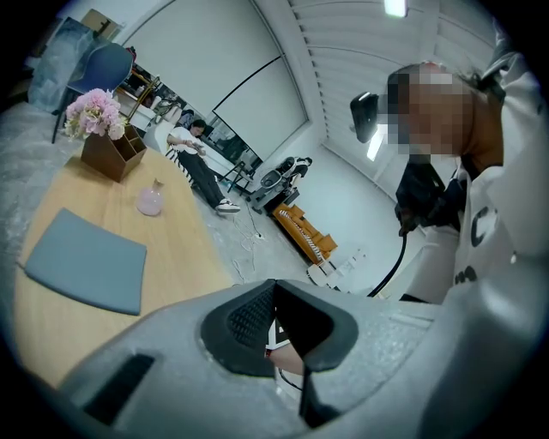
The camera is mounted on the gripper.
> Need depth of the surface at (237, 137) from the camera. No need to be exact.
Measured from the camera, the surface at (237, 137) is 2.4 m away.
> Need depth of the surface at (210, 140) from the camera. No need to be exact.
Measured from the camera, the surface at (210, 140) is 2.1 m away.
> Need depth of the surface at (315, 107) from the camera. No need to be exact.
Measured from the camera, the surface at (315, 107) is 2.4 m away.
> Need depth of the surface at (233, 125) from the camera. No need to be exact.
Measured from the camera, the surface at (233, 125) is 2.1 m away.
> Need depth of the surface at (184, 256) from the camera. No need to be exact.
Measured from the camera, the surface at (184, 256) is 0.3 m away.
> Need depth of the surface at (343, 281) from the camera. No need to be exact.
Measured from the camera, the surface at (343, 281) is 2.9 m away.
